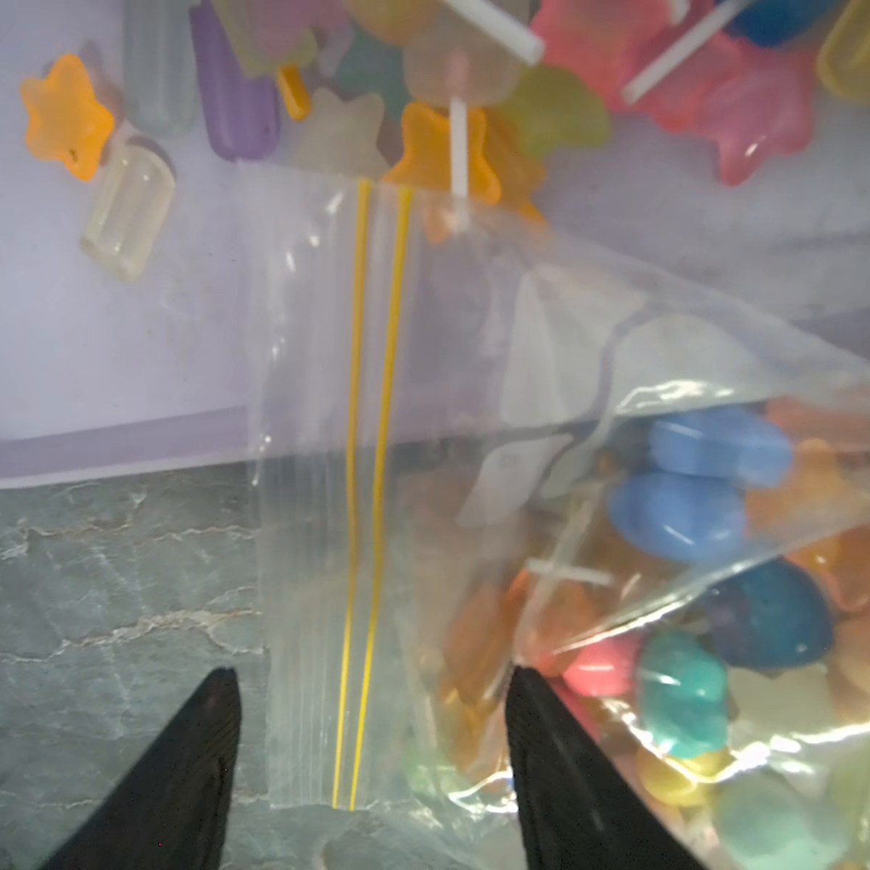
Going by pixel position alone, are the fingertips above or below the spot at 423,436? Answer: below
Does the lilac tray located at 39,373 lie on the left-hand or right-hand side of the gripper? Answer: left
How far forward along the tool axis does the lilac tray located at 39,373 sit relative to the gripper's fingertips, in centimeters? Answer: roughly 6.3 centimeters
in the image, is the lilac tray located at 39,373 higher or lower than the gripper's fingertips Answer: higher
